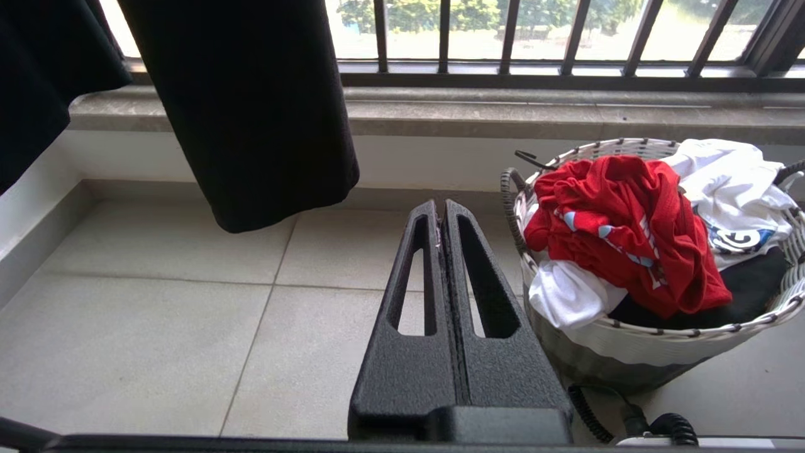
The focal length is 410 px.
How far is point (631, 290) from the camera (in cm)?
48.5
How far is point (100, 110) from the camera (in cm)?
90.4
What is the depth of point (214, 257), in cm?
95.4
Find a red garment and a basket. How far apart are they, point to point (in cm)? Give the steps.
Red garment: pixel (610, 195), depth ≈ 44.3 cm
Basket: pixel (621, 356), depth ≈ 51.9 cm
Gap in the image plane ≈ 20.7 cm
Depth gap = 51.9 - 44.3 = 7.6 cm
Straight-line distance = √(gap in the image plane² + depth gap²) = √(20.7² + 7.6²) = 22.1 cm
